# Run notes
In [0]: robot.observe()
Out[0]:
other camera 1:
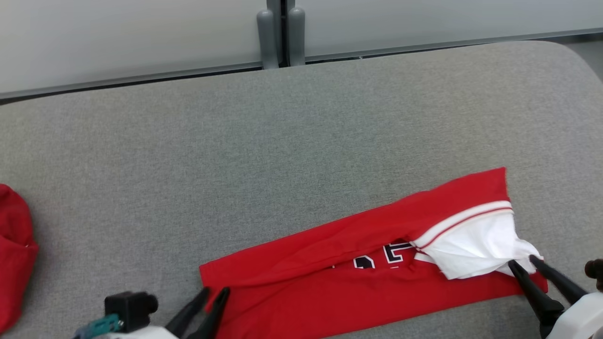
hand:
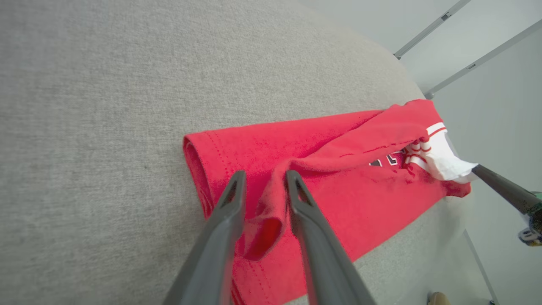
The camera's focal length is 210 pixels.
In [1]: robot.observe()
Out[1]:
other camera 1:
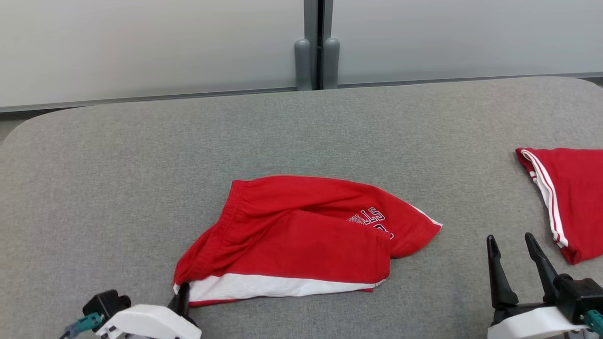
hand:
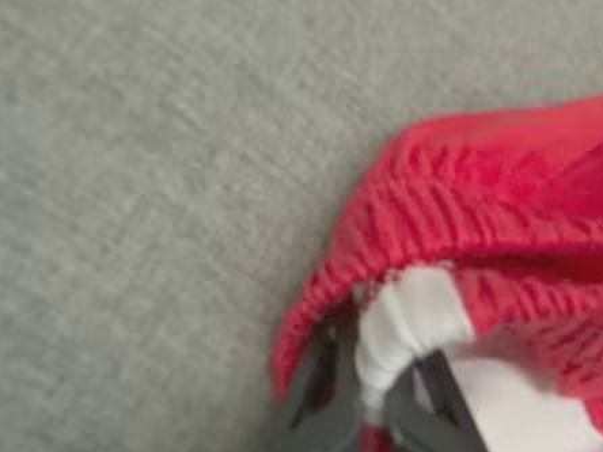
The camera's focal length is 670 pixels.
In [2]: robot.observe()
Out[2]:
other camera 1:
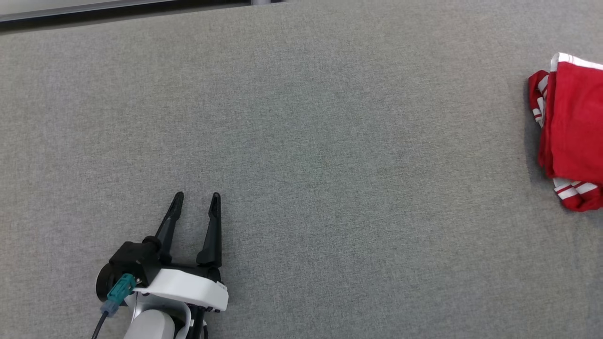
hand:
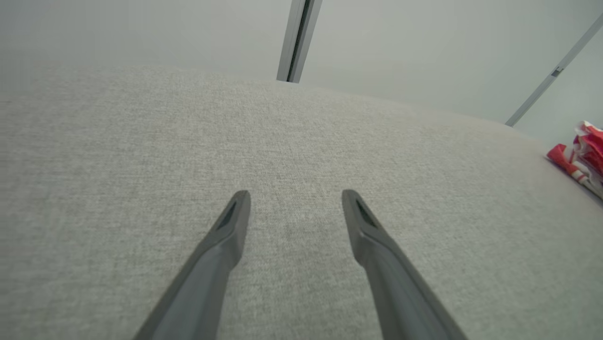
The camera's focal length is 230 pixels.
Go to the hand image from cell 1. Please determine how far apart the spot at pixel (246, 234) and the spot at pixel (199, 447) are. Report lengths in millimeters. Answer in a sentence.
It's about 31 mm.
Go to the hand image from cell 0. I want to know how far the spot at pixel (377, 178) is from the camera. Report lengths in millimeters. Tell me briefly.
227 mm from the camera.
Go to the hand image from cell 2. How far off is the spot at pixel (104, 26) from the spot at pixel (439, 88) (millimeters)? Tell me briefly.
Straight line: 949 mm.
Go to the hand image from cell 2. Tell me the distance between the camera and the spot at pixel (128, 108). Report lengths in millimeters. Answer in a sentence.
It's about 159 mm away.
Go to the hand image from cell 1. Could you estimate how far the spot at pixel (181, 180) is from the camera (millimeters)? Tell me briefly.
Roughly 97 mm.
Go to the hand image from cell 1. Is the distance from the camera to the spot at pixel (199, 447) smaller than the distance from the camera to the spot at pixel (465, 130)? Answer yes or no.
Yes
